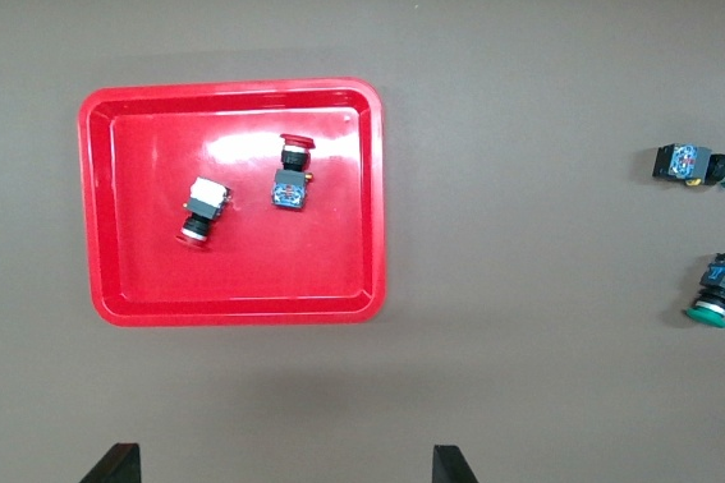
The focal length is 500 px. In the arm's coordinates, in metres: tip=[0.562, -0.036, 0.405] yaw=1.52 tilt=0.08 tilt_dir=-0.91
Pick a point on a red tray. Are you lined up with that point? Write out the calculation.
Red tray: at (271, 266)
Going straight down, the gripper lands at: (331, 273)
Error right in the image ≈ -0.070 m
Error up in the image ≈ 0.009 m
Image right, in the arm's axes = (cos(yaw), sin(yaw)) = (cos(1.52), sin(1.52)) = (0.051, 0.999)
Image up, in the arm's axes = (-sin(yaw), cos(yaw)) = (-0.999, 0.051)
Move = error right * image right + error up * image up = -0.070 * (0.051, 0.999) + 0.009 * (-0.999, 0.051) = (-0.013, -0.069) m
Target = tip + move = (0.562, -0.036) + (-0.013, -0.069) = (0.549, -0.105) m
Distance to move = sqrt((-0.013)^2 + (-0.069)^2) = 0.070 m
Lined up (within 0.02 m)? 0.070 >= 0.02, so no
